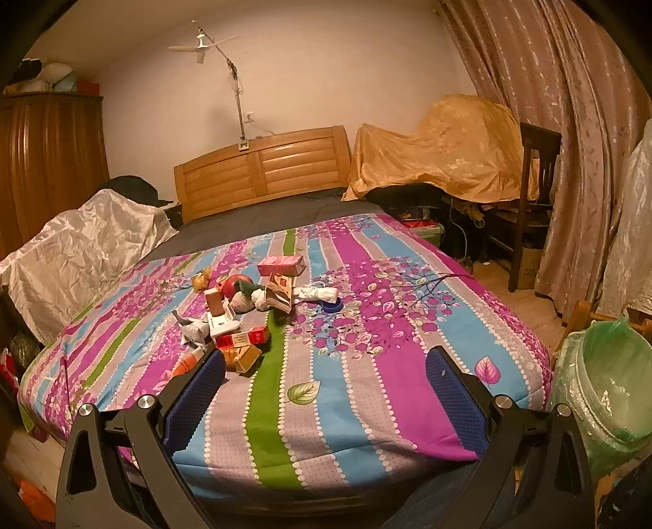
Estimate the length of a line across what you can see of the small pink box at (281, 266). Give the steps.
True size ≈ 14.3 cm
Endpoints: (257, 266), (305, 266)
Size in pixels = 305 - 257 = 48 px
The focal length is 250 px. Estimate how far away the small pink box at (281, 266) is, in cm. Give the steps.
Distance from the camera = focal length × true size / size in pixels = 250 × 14.3 / 48 = 74.5 cm
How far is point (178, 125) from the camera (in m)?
1.65
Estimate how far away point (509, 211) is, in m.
1.19
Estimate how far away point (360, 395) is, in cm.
29.4
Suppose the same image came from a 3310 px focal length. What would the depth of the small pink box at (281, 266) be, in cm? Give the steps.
Distance from the camera = focal length × true size / size in pixels = 3310 × 14.3 / 48 = 986.1 cm
